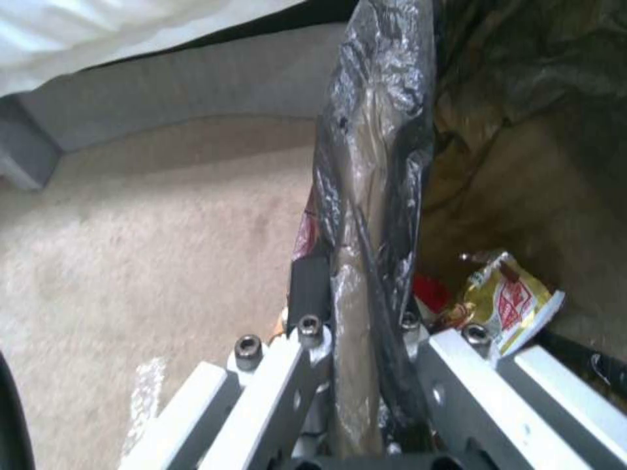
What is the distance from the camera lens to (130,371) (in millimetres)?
502

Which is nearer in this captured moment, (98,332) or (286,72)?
(98,332)

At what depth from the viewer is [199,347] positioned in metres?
0.51

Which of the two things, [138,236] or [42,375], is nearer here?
[42,375]

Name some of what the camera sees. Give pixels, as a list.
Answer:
- yellow packet (513, 301)

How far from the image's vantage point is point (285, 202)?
605mm

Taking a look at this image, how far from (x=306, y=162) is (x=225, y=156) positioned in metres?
0.17

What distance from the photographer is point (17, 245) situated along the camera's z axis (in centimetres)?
62.5

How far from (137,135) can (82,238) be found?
218 millimetres

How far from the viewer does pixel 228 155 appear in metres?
0.67

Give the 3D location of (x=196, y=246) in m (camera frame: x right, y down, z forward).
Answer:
(-0.215, 0.011, 0.589)

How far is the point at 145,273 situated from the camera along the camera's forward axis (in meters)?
0.57

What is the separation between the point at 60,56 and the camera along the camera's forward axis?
20.36 inches

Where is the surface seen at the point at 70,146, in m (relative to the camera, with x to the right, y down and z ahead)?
(-0.552, -0.157, 0.712)

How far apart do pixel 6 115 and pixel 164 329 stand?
470 mm

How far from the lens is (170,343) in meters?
0.52

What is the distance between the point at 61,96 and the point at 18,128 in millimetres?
96

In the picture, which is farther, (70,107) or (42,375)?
(70,107)
